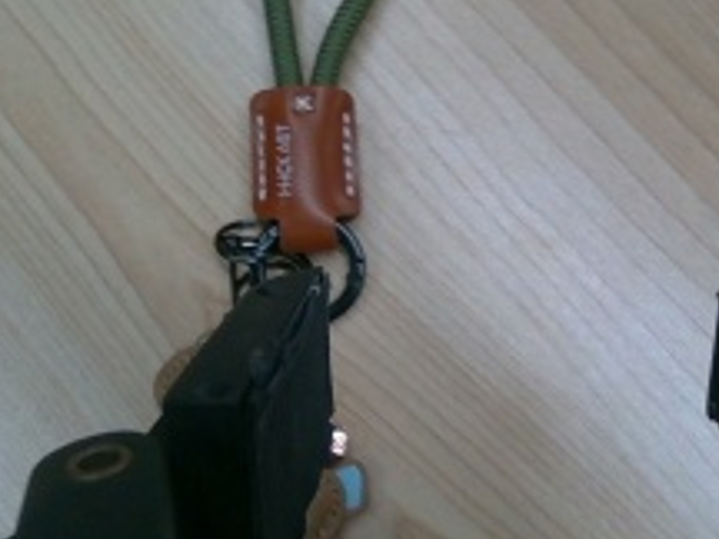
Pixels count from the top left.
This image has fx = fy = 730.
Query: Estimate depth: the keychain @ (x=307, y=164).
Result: 175 mm
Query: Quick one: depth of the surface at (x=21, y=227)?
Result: 193 mm
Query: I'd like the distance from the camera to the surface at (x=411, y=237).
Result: 182 mm
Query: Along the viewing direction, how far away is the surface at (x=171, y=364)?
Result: 179 mm
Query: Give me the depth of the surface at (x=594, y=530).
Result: 163 mm
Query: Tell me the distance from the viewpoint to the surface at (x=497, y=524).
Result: 166 mm
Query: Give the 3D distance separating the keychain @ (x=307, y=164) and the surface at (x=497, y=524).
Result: 96 mm
